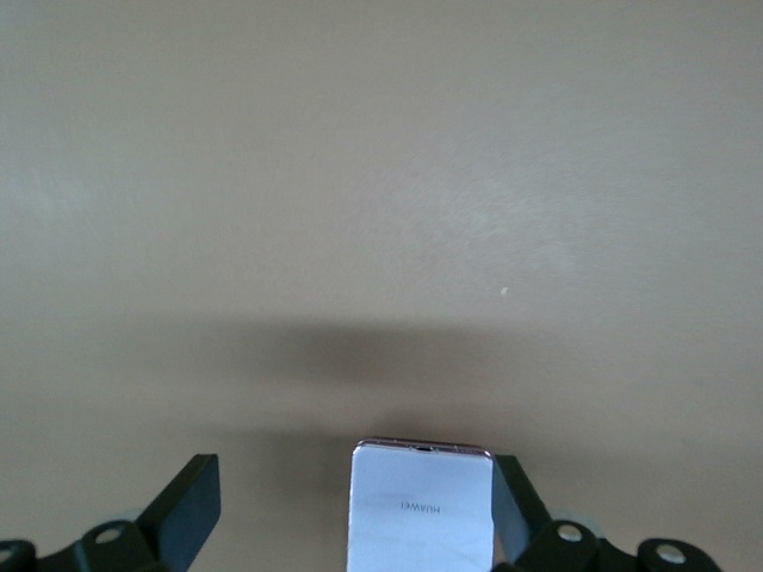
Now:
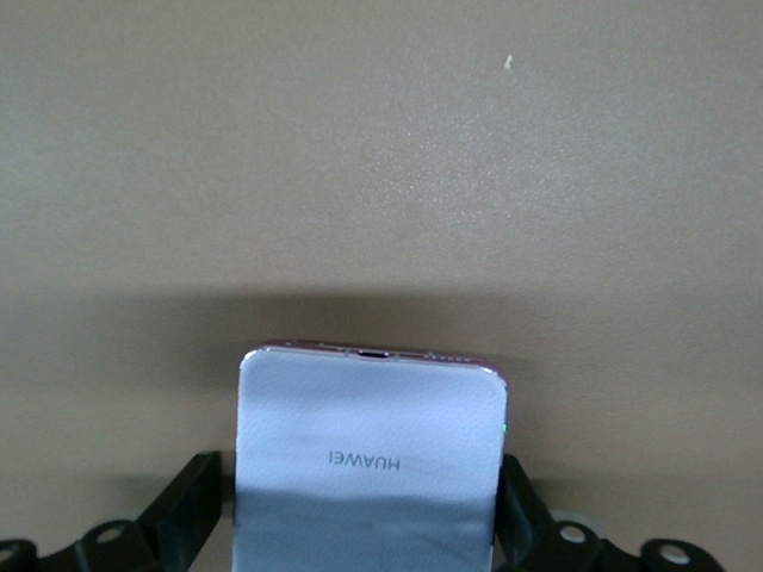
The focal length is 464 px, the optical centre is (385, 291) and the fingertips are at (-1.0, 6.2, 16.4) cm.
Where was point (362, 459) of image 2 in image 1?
[419, 507]
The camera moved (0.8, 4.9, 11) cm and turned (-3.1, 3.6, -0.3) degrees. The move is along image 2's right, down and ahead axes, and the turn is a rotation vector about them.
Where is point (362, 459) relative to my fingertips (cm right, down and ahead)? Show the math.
In image 1: (419, 507)
Lens distortion: small
Corrected for the turn = (419, 507) rotated by (3.1, -3.6, 0.3) degrees = (388, 477)
Shift in x = 388 - 362 = 26 px
Pixels from centre = 388 - 385 = 3 px
Depth = (focal length · move right - pixels from centre · move ahead) / shift = (464 · 0.8 - 3 · 11) / 26 = (371.2 - 33) / 26 = 338.2 / 26 = 13.0 cm
Right of the camera = (x - centre x) · depth / focal length = (362 - 385) · 13.0 / 464 = -0.6 cm
Down from the camera = (y - centre y) · depth / focal length = (459 - 291) · 13.0 / 464 = 4.7 cm
Offset = (right, down, depth) - fingertips = (-0.6, 4.7, 13.0) - (-1.0, 6.2, 16.4) = (0.4, -1.5, -3.4) cm
If I closed now, would that point be between the fingertips? maybe
